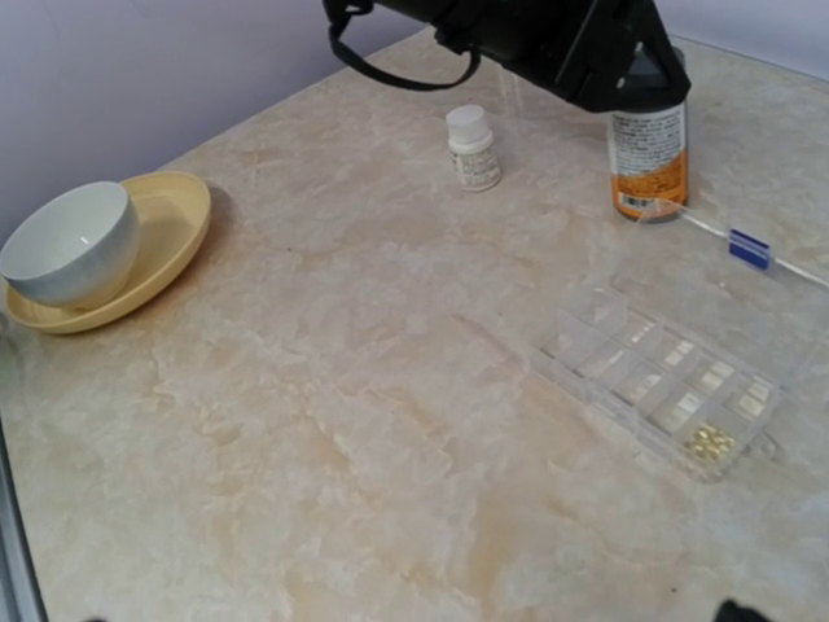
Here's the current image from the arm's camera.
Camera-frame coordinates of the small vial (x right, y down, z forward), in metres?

(0.047, -0.120, 0.474)

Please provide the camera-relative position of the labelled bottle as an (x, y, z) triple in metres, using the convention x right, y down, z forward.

(0.151, -0.098, 0.396)

